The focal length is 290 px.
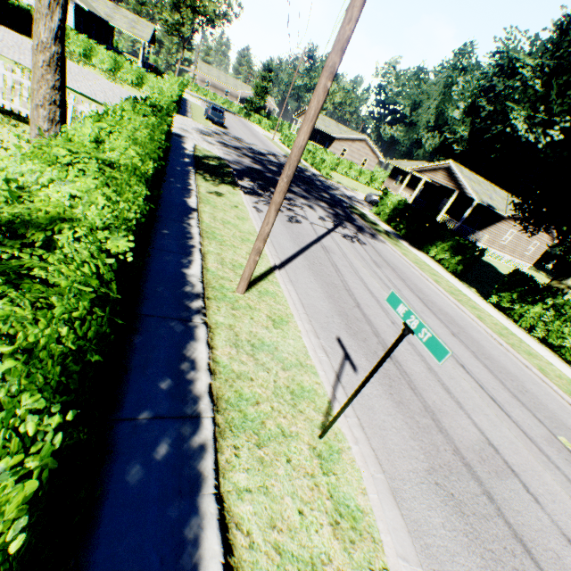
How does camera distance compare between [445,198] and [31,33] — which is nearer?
[31,33]

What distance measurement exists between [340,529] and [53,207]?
4374 mm

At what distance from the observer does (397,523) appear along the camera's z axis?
3568mm

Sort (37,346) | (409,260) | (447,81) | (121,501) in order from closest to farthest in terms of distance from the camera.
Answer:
(37,346) < (121,501) < (409,260) < (447,81)

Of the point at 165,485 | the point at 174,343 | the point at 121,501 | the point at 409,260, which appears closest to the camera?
the point at 121,501

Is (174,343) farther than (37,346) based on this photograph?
Yes

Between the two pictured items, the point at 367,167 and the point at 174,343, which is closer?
the point at 174,343

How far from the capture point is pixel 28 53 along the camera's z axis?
16359 millimetres

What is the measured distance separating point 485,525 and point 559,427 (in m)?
5.18

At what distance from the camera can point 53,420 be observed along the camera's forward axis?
135cm

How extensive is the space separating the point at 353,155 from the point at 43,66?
53625 mm

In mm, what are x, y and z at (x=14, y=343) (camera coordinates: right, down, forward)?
(-1558, 336, 1643)

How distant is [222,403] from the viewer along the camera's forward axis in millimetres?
3854

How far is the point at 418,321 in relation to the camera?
9.73 feet

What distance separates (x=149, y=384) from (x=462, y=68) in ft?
313

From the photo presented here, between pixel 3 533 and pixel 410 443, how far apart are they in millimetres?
5153

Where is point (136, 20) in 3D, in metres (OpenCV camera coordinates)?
(-20.28, -36.03, 38.75)

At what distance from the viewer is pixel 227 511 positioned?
289 cm

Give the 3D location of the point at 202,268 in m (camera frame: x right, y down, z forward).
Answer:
(-1.86, -0.37, 6.38)

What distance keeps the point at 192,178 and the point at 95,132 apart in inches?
277

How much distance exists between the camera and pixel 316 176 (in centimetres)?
2934

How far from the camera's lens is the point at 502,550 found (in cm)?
384

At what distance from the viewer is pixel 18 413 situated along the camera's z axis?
1380 mm
